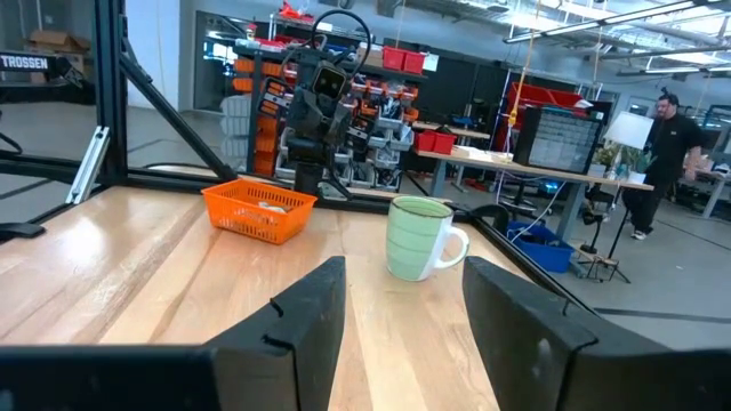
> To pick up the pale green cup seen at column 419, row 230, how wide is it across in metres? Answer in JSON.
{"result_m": 0.109}
